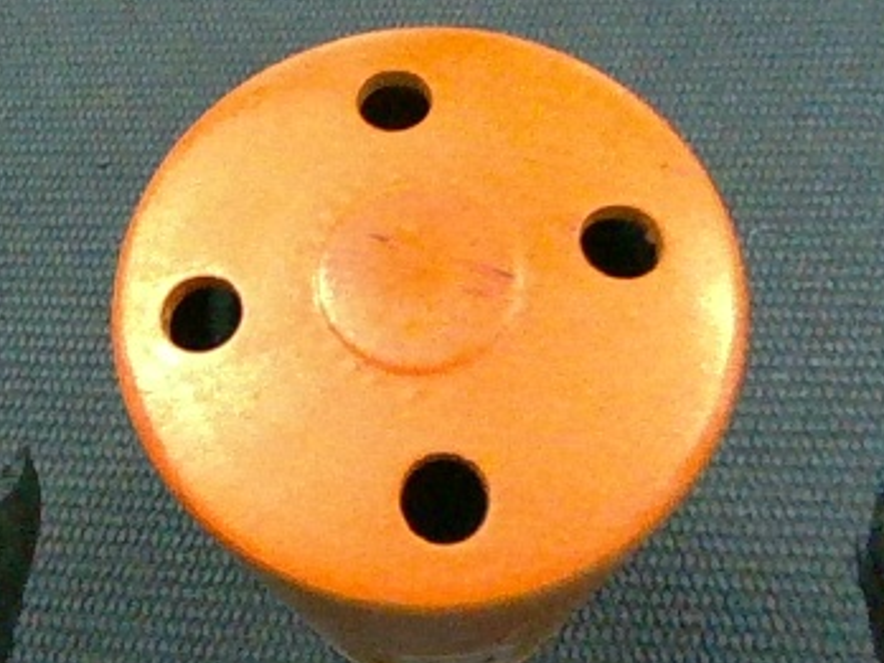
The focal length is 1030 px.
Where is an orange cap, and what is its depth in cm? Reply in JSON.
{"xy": [433, 288], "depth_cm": 7.3}
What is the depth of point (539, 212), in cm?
7.6
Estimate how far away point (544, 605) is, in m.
0.073
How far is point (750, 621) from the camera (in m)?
0.134
